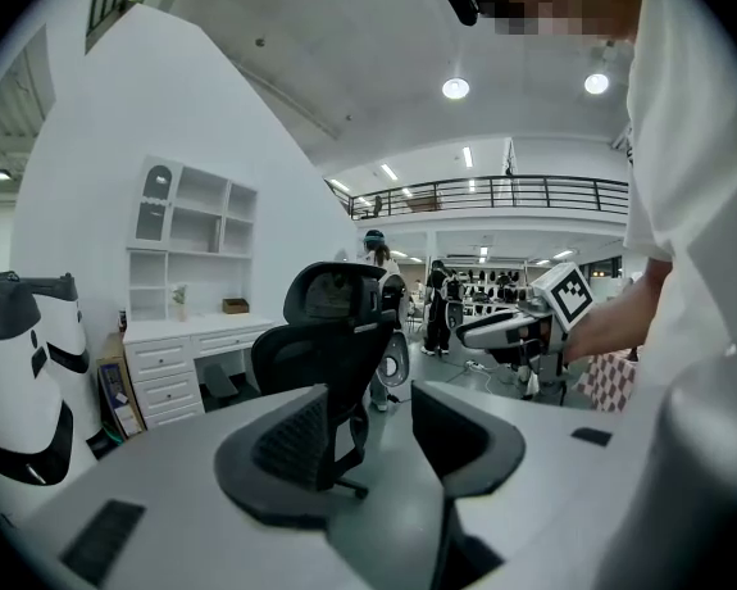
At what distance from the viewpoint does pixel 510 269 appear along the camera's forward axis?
159.88 inches

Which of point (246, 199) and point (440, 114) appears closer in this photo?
point (246, 199)

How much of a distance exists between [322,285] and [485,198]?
5.084 m

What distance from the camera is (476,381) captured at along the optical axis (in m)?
2.101

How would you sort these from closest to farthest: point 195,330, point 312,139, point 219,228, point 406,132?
point 195,330
point 219,228
point 406,132
point 312,139

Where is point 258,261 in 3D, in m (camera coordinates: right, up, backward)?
(-1.034, 0.310, -1.645)

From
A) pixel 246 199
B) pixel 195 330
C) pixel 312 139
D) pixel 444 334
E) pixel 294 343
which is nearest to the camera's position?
pixel 294 343

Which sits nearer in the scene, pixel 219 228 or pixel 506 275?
pixel 219 228

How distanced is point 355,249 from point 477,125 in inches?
174.24

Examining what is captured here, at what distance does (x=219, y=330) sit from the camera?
1.071 m

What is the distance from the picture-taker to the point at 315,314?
0.470 metres

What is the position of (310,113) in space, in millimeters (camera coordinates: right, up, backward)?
(-1775, 5565, -4382)

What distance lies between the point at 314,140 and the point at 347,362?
25.820 feet

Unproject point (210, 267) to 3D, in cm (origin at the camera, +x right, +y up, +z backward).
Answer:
(-137.1, 22.3, -138.9)

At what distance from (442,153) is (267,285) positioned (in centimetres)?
691.4

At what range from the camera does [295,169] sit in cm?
198.7

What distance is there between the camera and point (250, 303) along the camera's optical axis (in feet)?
5.341

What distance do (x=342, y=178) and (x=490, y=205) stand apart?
20.255 feet

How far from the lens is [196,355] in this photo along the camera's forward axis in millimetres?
928

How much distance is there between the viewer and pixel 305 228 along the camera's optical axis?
87.72 inches

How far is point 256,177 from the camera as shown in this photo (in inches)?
59.92

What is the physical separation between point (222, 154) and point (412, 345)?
3.798m

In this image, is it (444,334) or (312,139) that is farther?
(312,139)
